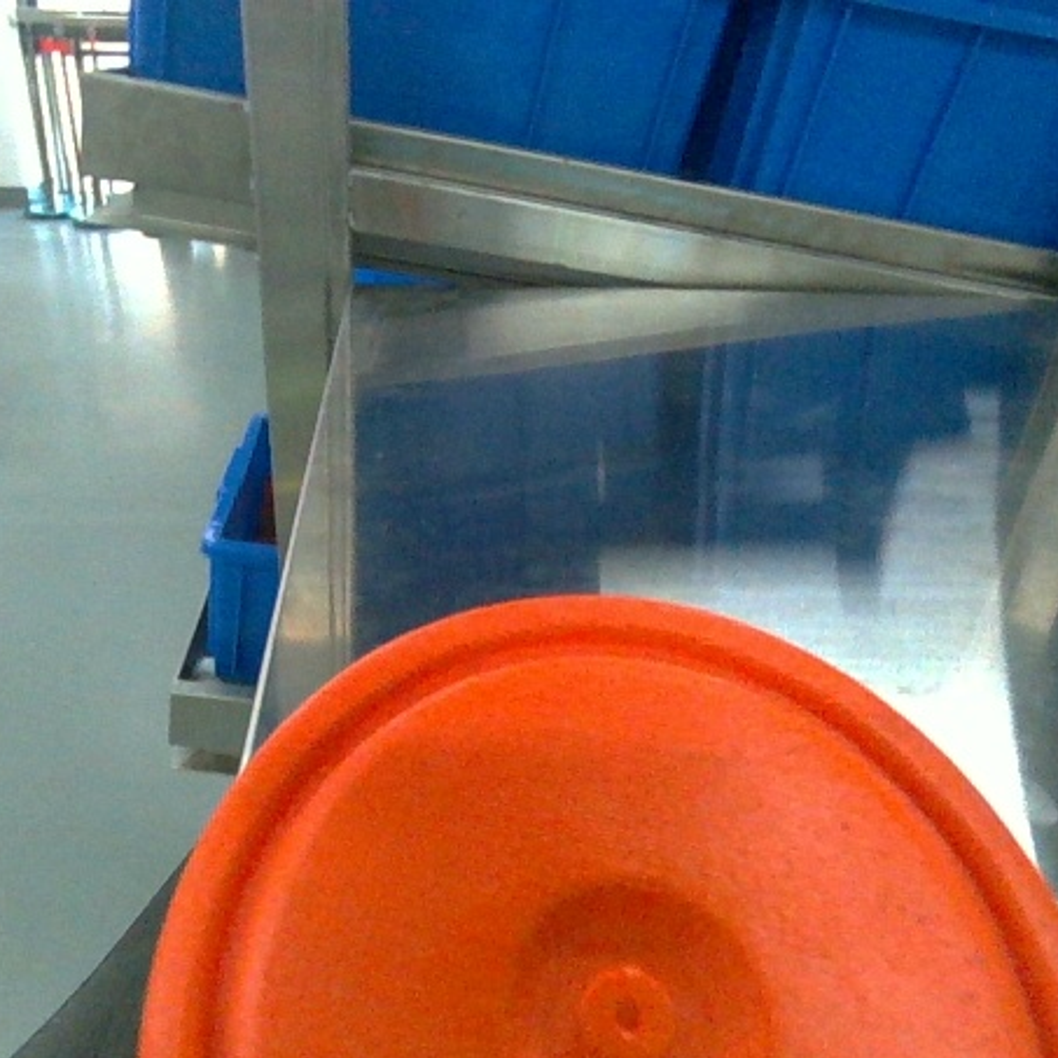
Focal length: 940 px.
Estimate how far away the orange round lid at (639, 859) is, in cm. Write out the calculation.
True span: about 6.4 cm
Edge pixels: (192, 859), (1026, 859)
Span in pixels = 1026 - 192 = 834 px
Distance = focal length * true span / span in pixels = 940 * 6.4 / 834 = 7.2 cm
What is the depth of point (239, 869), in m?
0.072
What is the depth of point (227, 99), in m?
0.656
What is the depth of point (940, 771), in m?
0.072
